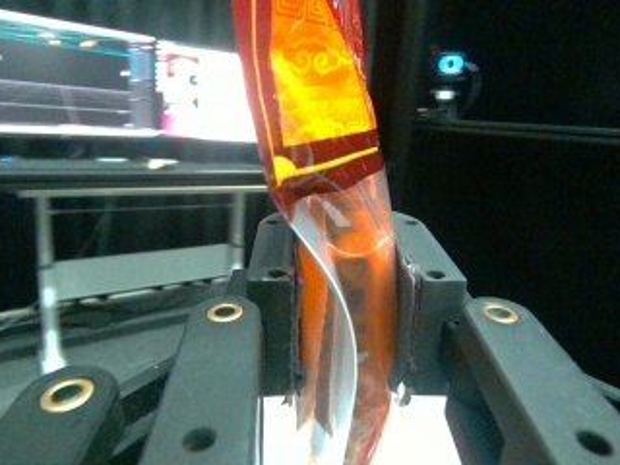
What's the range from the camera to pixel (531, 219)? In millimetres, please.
1223 millimetres

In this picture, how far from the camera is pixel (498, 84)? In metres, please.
1.402 metres

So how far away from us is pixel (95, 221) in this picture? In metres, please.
1.696 metres

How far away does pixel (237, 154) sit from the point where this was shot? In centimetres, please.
172.3 centimetres

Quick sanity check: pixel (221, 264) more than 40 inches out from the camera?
yes

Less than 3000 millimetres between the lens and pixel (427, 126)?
yes

